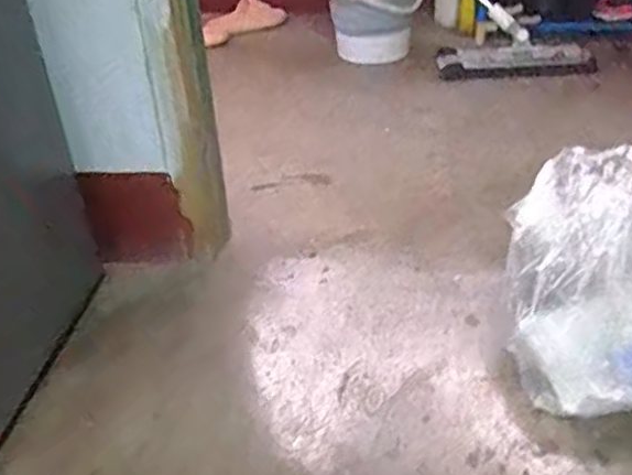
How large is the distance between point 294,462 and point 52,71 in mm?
610

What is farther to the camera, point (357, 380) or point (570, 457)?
point (357, 380)

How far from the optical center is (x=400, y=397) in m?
0.89

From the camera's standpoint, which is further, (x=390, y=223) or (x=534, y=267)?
(x=390, y=223)

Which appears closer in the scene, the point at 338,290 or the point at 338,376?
the point at 338,376

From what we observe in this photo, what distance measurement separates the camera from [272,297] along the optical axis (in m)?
1.06

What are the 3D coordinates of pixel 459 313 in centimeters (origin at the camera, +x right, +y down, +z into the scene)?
(19.3, 10.2, 99.6)

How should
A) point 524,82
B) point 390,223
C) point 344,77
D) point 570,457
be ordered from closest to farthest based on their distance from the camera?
point 570,457 < point 390,223 < point 524,82 < point 344,77

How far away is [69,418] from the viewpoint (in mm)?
895

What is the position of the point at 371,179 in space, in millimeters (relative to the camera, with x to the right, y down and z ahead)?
(98, -102, 1306)

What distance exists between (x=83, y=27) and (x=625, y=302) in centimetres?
75.9

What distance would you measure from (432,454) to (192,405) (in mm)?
294

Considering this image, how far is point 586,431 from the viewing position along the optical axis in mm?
831

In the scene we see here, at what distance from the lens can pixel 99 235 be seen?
1090mm

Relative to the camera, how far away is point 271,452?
84.4 centimetres

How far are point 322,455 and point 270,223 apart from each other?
457mm

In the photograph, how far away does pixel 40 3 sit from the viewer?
3.194 feet

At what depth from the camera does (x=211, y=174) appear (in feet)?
3.51

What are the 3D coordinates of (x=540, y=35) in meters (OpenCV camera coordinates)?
(0.493, -0.443, 1.618)

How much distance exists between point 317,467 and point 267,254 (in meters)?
0.40

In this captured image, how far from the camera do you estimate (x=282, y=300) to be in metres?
1.06

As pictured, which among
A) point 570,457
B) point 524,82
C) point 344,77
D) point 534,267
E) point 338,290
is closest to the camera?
point 570,457

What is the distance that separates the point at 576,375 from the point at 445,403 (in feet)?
0.50
